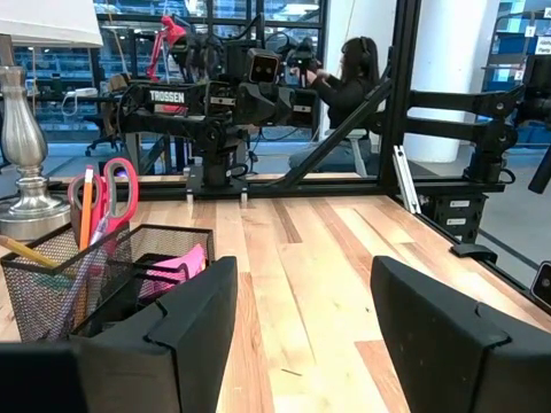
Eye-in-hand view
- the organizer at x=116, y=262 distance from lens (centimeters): 36.3
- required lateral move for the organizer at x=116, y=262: left
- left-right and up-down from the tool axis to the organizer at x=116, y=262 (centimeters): left 16.5, then down 11.6
